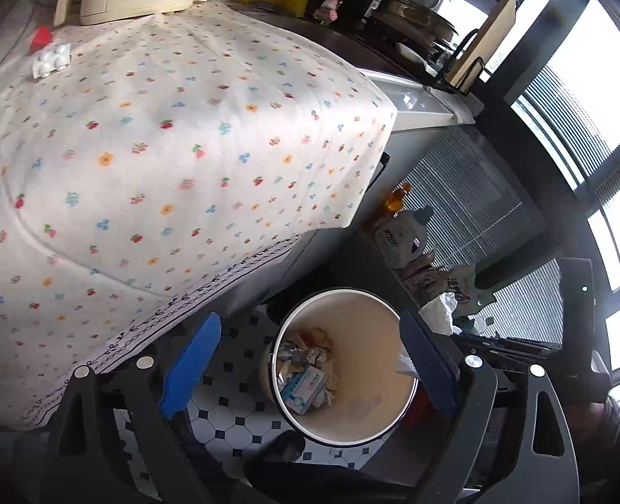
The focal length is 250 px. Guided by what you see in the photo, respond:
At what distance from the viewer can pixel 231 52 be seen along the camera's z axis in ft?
0.56

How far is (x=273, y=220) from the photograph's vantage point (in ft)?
0.79

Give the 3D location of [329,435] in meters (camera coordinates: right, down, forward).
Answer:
(0.029, 0.274, 0.303)

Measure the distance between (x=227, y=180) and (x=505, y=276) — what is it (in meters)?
0.90

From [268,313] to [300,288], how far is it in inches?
7.00

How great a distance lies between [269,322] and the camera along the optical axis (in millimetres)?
1015

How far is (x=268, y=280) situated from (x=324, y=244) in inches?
7.58

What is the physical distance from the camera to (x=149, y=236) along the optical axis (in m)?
0.13

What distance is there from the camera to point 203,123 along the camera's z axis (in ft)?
0.37

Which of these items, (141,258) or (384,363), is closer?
(141,258)

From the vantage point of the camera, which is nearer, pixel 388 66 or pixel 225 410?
pixel 388 66

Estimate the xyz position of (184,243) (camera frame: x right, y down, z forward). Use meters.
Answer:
(-0.088, -0.006, 0.161)

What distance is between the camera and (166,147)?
102mm

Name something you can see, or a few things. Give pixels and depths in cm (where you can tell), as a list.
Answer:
- round cream trash bin [362,309]: 41.3 cm
- white pill blister pack [53,59]
- red scrap [41,36]
- flowered tablecloth [166,145]: 10.1 cm
- small blue-white box [304,388]: 46.1 cm

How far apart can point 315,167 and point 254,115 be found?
8.5cm

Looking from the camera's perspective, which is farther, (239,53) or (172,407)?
(239,53)

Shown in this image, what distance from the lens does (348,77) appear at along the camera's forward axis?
213mm

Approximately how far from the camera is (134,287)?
154 mm
